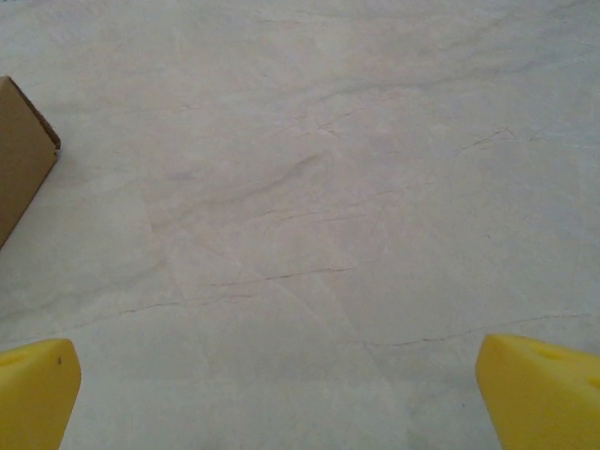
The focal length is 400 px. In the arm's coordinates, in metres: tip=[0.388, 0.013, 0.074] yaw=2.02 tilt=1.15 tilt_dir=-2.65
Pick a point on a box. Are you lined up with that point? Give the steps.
Box: at (5, 147)
Going straight down, the gripper lands at: (294, 418)
Gap right in the picture ≈ -0.139 m
Gap up in the picture ≈ 0.119 m
Picture right, in the arm's axes = (cos(yaw), sin(yaw)) = (cos(2.02), sin(2.02)) = (-0.434, 0.901)
Picture up, in the arm's axes = (-sin(yaw), cos(yaw)) = (-0.901, -0.434)
Move = gap right × picture right + gap up × picture up = -0.139 × (-0.434, 0.901) + 0.119 × (-0.901, -0.434) = (-0.047, -0.177) m
New position = tip + move = (0.388, 0.013) + (-0.047, -0.177) = (0.341, -0.164) m
Distance to move = √((-0.047)² + (-0.177)²) = 0.183 m
Lined up (within 0.02 m)? 0.183 ≥ 0.02, so no
